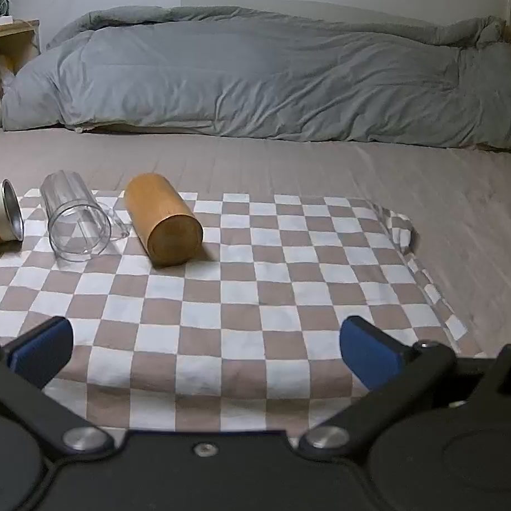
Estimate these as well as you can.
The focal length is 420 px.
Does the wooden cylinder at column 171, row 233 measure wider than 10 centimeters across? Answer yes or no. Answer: No.
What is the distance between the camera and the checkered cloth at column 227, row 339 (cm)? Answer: 37.8 centimeters.
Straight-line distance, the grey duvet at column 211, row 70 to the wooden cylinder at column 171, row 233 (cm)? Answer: 83.1 centimeters.
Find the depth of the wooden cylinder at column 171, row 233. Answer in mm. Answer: 463 millimeters.
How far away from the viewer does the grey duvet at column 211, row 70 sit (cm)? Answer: 116.3 centimeters.
